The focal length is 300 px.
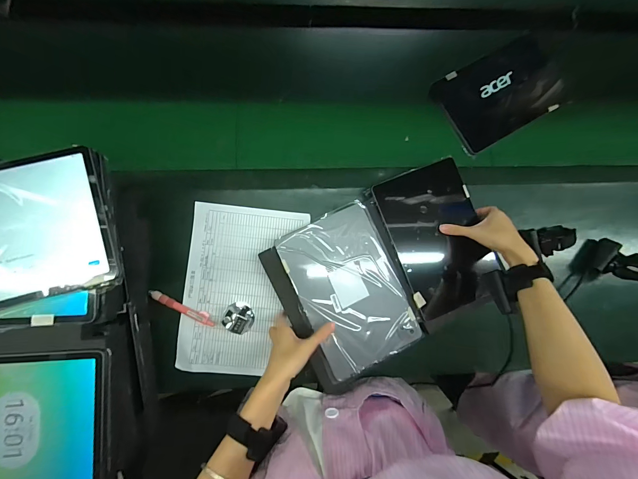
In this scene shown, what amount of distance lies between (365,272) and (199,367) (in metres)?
0.333

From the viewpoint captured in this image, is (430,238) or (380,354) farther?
(430,238)

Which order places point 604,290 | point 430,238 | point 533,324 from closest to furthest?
point 533,324
point 604,290
point 430,238

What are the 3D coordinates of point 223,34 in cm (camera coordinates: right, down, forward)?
(-22.2, -47.2, 69.9)

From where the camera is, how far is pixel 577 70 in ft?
4.585

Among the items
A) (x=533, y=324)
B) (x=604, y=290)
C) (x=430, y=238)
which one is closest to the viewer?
(x=533, y=324)

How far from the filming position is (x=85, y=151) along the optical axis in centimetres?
36.4

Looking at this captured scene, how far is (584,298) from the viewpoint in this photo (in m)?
0.589

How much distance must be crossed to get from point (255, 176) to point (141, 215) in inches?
7.88

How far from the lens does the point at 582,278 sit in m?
0.603

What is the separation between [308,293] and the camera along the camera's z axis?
50.5 centimetres

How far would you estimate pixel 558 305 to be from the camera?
0.397m

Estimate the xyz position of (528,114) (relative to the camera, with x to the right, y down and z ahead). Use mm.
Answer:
(434, -258, 639)

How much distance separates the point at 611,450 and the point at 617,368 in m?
0.533

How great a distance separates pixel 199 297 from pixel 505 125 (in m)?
0.693

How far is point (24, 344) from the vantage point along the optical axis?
1.172ft

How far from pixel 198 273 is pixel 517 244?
0.527 meters

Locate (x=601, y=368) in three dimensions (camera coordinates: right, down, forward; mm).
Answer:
(321, 148, 349)

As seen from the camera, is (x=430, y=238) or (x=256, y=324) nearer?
(x=256, y=324)

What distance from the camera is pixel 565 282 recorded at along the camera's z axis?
0.611 meters

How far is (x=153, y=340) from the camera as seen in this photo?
0.491 m

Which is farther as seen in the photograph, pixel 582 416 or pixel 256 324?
pixel 256 324

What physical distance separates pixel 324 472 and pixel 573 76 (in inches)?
74.08
